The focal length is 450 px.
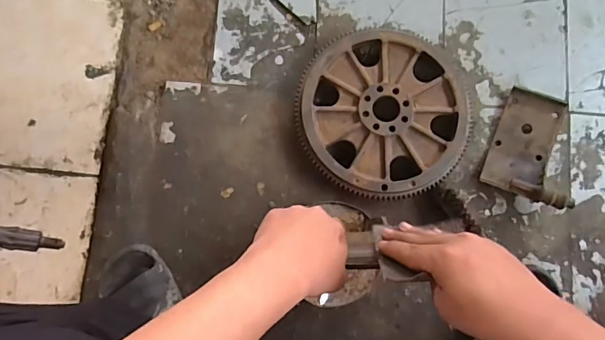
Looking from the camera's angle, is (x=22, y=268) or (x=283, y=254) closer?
(x=283, y=254)

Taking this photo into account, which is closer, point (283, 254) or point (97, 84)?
point (283, 254)

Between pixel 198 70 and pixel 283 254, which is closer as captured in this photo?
pixel 283 254

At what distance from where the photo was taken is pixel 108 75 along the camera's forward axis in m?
0.848

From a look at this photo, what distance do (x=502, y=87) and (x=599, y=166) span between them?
0.234 metres

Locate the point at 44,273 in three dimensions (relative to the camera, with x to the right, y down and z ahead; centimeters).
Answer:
(-44.2, 17.8, 80.1)

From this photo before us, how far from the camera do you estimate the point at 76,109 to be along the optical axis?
83.5 centimetres

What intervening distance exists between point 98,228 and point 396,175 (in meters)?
0.528

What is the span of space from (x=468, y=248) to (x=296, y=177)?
468 millimetres

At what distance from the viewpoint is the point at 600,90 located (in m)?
0.828

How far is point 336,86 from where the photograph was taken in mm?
805

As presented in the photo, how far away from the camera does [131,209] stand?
0.795m

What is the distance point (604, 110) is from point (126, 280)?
0.917 meters

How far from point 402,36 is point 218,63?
13.45 inches

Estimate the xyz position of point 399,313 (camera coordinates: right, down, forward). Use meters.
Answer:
(0.172, 0.254, 0.780)

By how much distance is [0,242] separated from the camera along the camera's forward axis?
58.9cm

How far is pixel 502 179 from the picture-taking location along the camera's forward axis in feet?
2.589

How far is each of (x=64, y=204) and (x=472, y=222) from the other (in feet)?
2.335

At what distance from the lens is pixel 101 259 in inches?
30.86

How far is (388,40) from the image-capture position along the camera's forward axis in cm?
81.0

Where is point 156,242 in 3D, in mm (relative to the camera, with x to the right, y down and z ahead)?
(-251, 126, 791)
